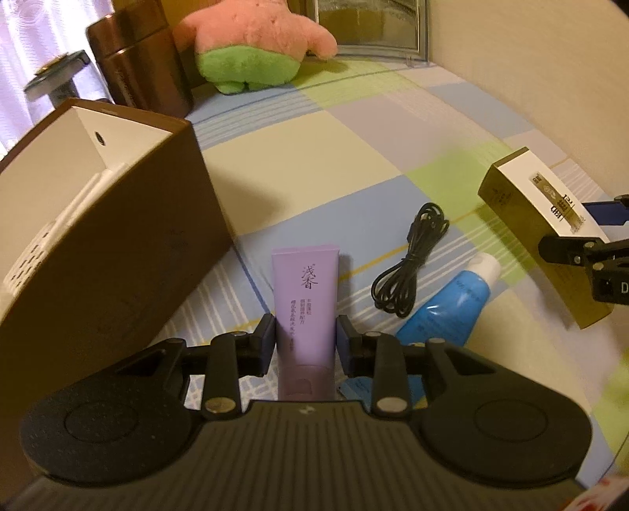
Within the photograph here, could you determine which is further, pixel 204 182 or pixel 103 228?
pixel 204 182

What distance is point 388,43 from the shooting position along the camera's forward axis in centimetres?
41.1

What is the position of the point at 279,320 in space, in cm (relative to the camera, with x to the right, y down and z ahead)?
(-1.4, 3.6, 14.8)

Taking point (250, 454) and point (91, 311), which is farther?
point (91, 311)

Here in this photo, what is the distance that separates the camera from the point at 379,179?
0.27m

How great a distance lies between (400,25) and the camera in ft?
1.25

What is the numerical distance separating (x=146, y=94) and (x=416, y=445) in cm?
42.3

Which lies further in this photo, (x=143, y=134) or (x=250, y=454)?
(x=143, y=134)

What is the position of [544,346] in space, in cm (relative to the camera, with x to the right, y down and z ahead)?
(18.7, 7.6, 16.4)

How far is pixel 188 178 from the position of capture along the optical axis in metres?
0.16

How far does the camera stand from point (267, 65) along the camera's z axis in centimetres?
33.6

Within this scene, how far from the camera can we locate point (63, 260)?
103 mm

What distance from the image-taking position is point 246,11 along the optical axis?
281 mm

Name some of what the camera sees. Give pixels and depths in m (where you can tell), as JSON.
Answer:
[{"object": "white cap", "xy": [485, 267], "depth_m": 0.178}, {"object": "purple tube", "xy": [306, 291], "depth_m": 0.158}, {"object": "open brown box", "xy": [117, 244], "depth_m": 0.131}, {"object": "coiled black cable", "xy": [413, 263]}, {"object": "carton", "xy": [546, 219], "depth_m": 0.147}]

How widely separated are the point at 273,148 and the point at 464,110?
280mm

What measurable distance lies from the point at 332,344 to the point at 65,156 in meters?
0.35

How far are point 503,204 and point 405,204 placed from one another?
0.294 ft

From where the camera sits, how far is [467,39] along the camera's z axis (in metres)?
0.35
